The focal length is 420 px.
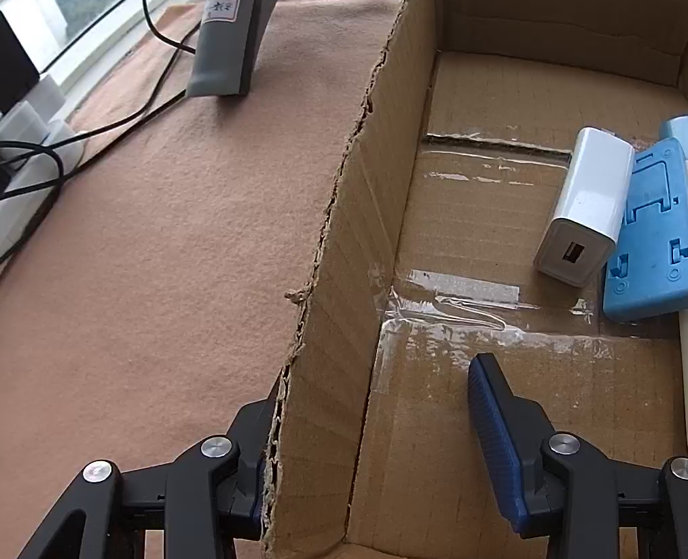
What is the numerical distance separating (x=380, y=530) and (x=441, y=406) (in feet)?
0.14

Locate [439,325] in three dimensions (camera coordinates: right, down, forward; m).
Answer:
(0.031, 0.015, 0.136)

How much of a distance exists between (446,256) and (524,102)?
0.317 feet

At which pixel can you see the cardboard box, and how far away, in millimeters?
[333,242], 92 millimeters

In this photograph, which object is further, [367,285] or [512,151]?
[512,151]

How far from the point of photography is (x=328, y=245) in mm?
91

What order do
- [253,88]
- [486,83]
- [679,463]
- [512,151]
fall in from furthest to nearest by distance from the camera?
[253,88], [486,83], [512,151], [679,463]

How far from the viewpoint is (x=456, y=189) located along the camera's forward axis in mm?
161

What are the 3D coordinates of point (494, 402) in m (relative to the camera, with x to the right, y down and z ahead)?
(0.036, 0.030, 0.093)

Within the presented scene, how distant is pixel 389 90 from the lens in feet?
0.41

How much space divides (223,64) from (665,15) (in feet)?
0.81

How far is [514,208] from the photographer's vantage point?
0.498 feet

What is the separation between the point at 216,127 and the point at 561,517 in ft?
0.76

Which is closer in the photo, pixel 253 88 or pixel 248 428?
pixel 248 428

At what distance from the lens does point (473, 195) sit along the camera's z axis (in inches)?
6.20

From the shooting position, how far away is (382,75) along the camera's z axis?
0.12 metres

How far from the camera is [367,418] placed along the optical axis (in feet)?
0.41

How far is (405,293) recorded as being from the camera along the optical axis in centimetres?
14.3
